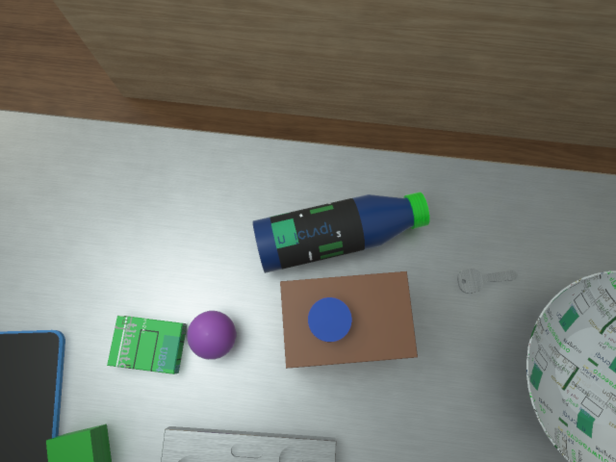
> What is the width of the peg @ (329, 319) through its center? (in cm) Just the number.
3
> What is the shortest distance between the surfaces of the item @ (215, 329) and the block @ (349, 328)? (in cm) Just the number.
4
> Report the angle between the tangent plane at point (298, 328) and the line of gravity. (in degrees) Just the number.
90
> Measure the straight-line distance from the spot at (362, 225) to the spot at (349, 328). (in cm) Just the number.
9
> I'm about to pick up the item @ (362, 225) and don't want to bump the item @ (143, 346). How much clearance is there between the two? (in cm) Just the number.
8
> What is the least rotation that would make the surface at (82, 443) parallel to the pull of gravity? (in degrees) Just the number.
90
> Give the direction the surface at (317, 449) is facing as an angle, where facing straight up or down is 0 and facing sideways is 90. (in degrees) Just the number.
0
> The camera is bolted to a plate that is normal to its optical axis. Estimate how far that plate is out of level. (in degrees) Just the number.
13
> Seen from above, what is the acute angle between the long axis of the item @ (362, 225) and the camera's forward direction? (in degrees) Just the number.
77
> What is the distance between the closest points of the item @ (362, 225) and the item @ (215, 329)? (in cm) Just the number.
5
